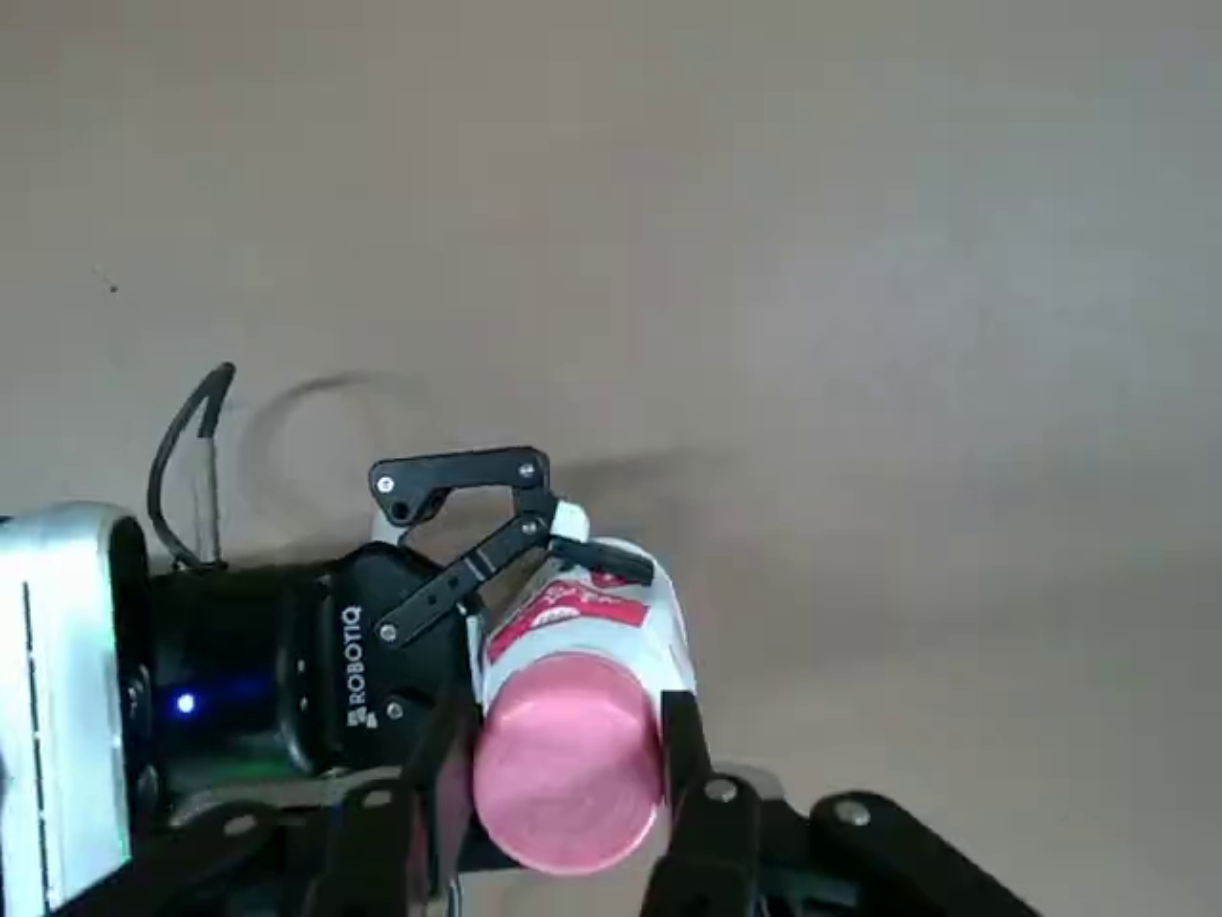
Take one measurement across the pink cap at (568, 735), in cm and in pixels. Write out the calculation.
Real size: about 4.0 cm
Endpoints: (568, 654), (568, 874)
Apparent size = 874 - 654 = 220 px
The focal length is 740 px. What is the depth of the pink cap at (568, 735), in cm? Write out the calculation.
Distance = focal length * real size / apparent size = 740 * 4.0 / 220 = 13.5 cm
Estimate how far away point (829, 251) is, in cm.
35.0
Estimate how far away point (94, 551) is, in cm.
17.8
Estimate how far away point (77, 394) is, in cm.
36.1
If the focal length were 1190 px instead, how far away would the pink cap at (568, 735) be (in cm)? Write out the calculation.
Distance = focal length * real size / apparent size = 1190 * 4.0 / 220 = 21.6 cm
